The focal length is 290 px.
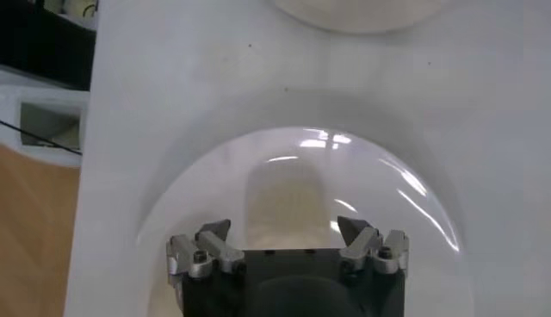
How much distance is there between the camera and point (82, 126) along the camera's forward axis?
0.803m

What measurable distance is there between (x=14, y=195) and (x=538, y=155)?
1.446 meters

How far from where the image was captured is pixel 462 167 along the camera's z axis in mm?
297

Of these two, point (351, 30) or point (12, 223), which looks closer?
point (351, 30)

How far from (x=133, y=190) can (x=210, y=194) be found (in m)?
0.080

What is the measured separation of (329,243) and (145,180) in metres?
0.193

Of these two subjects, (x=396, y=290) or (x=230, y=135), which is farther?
(x=230, y=135)

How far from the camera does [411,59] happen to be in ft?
0.993

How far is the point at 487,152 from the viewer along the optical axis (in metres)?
0.298

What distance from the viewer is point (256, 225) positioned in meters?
0.279

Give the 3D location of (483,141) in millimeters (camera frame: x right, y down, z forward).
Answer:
(216, -21, 299)

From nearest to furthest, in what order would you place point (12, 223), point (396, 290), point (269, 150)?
point (396, 290) → point (269, 150) → point (12, 223)

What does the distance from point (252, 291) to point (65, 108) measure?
948 millimetres

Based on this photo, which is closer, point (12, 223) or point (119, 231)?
point (119, 231)

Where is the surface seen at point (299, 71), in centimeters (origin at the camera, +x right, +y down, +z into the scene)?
(2.1, -9.4, 29.8)

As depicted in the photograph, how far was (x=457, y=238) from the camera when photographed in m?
0.290

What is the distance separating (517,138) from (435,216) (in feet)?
0.422

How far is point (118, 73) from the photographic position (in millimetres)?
291

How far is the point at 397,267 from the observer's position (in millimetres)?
147

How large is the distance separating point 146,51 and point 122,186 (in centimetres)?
14.0

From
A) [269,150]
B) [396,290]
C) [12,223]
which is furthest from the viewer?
[12,223]

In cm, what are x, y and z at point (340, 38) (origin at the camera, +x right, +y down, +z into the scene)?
(6.6, -13.1, 30.2)

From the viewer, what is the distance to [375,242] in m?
0.172
